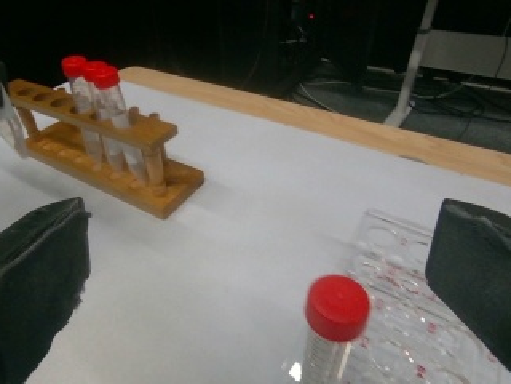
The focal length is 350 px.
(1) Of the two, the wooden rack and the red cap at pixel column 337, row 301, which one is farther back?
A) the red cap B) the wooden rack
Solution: B
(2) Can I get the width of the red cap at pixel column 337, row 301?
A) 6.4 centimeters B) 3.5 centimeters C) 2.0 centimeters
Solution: C
